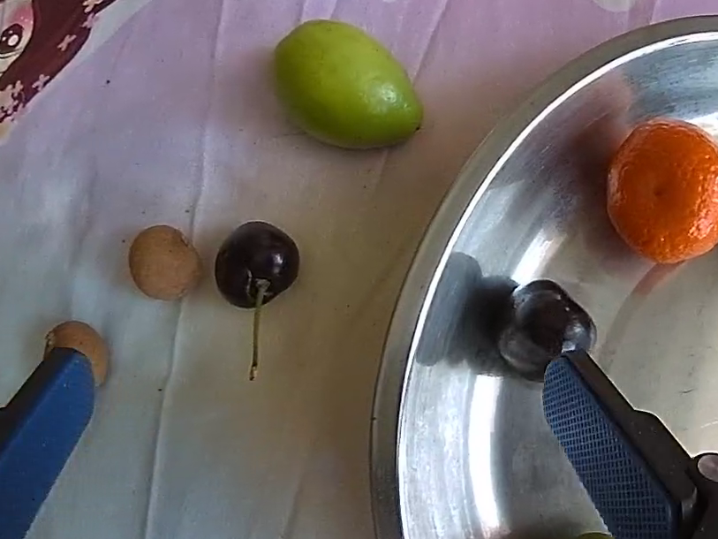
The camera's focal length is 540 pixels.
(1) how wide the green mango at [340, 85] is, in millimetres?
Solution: About 50 millimetres.
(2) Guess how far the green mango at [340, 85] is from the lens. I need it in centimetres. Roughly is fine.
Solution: About 17 centimetres.
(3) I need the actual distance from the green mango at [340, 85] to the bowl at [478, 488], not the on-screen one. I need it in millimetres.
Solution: About 128 millimetres.
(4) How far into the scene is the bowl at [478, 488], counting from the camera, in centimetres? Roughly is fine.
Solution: About 13 centimetres.
